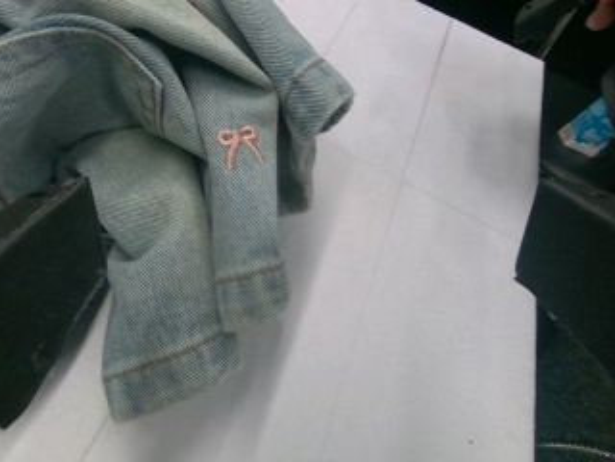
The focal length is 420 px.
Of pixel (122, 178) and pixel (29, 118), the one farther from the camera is pixel (122, 178).
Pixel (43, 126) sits 15cm from the camera.
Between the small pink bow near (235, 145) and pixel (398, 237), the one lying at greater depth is pixel (398, 237).
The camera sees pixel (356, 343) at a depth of 22cm.
